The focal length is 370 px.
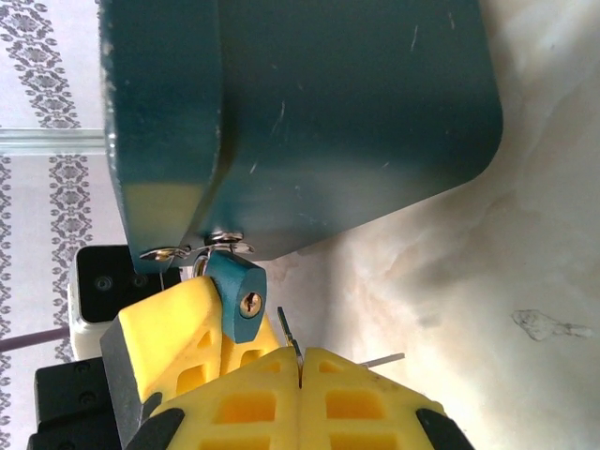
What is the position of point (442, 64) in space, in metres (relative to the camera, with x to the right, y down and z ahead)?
(0.028, -0.032, 0.071)

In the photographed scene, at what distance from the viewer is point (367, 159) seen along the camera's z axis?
6.7cm

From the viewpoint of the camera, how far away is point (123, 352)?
0.412 ft

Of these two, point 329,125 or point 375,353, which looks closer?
point 329,125

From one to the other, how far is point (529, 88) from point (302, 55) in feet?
0.177

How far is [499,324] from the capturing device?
9.2 cm

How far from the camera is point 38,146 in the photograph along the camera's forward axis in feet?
2.445

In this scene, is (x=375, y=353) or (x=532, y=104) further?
(x=375, y=353)

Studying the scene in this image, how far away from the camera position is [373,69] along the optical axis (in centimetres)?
6.4

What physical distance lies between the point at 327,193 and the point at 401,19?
0.036 m

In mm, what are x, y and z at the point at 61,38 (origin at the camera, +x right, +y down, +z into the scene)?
(-372, -297, 569)

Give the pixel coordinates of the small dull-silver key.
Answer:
(289, 336)

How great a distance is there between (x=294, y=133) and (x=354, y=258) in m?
0.100

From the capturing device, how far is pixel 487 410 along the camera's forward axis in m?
0.098

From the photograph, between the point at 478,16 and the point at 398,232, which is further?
the point at 398,232

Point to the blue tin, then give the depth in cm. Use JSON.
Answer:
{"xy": [328, 112], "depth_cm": 6.0}

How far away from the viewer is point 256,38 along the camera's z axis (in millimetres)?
56

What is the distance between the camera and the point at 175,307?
12.1cm

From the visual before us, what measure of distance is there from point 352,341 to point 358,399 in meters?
0.091

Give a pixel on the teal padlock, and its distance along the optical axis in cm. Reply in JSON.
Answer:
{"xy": [235, 293], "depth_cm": 11.4}
